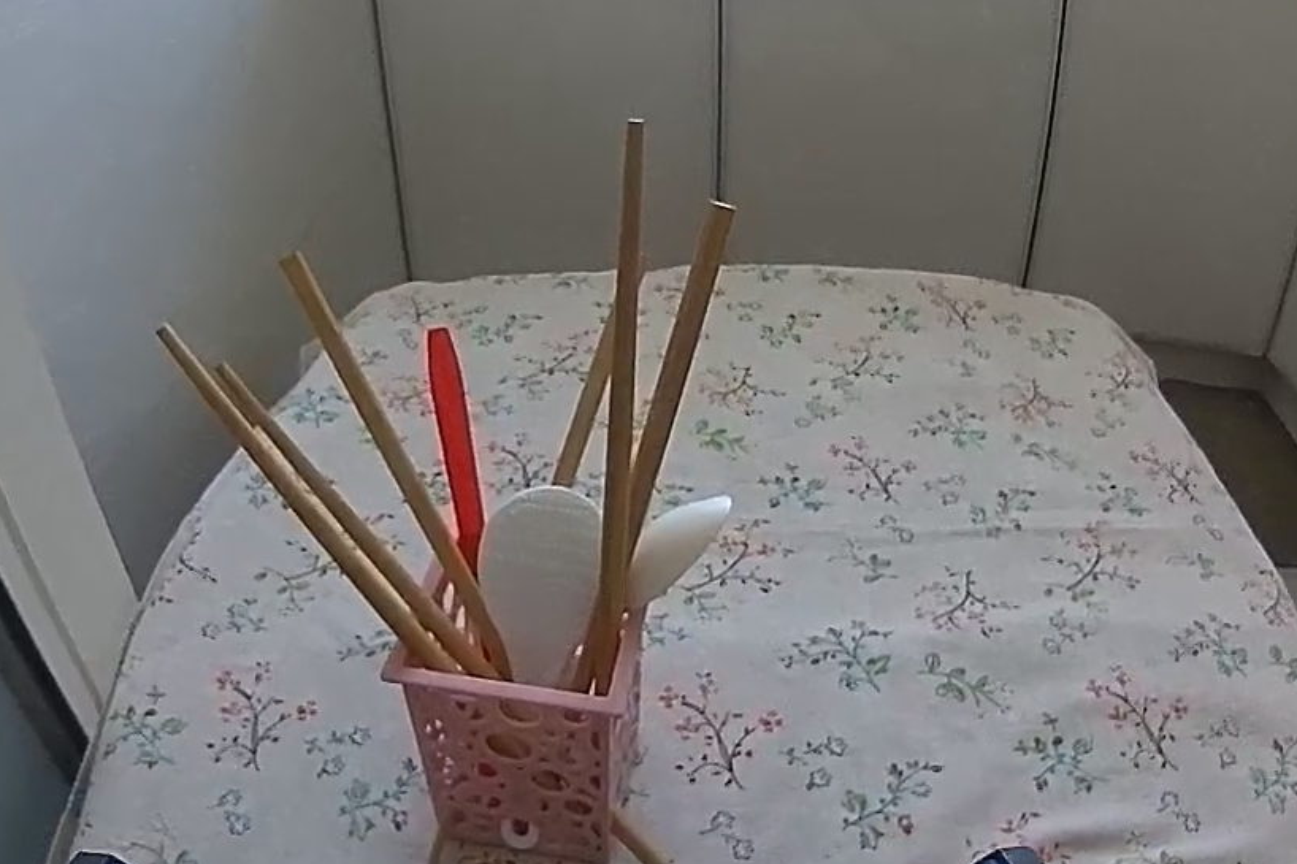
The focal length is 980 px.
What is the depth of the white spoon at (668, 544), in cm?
31.9
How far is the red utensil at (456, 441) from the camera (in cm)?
35.2
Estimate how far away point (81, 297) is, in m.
0.569
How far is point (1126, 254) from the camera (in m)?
1.055
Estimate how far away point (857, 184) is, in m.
1.070
